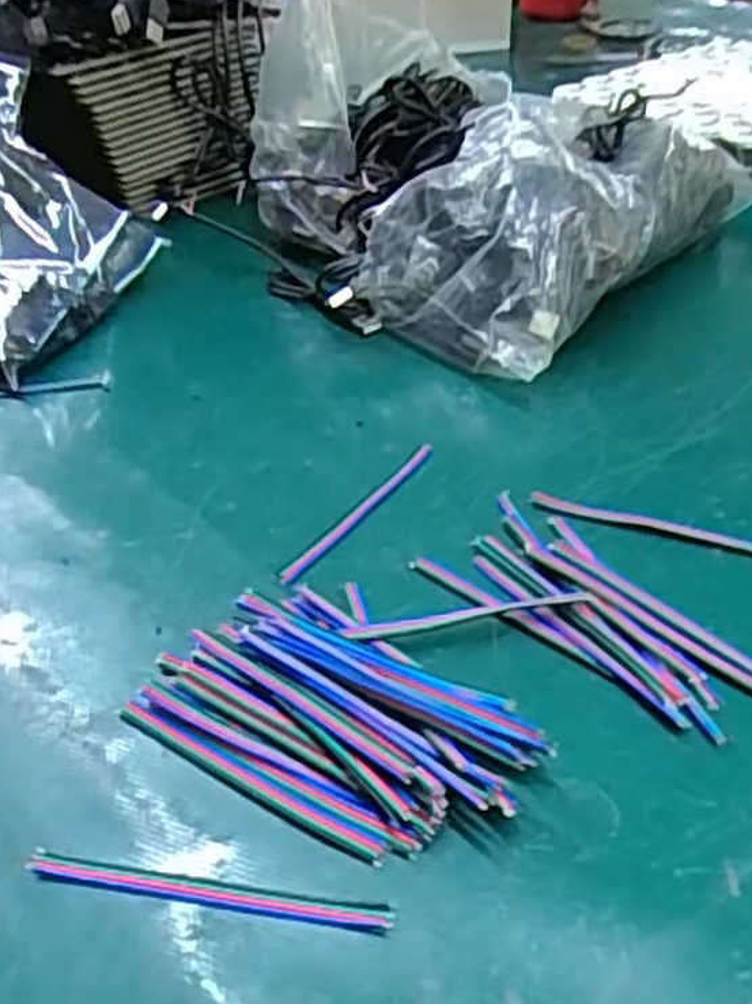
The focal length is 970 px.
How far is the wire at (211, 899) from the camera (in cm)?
25.3
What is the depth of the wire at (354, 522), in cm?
37.9
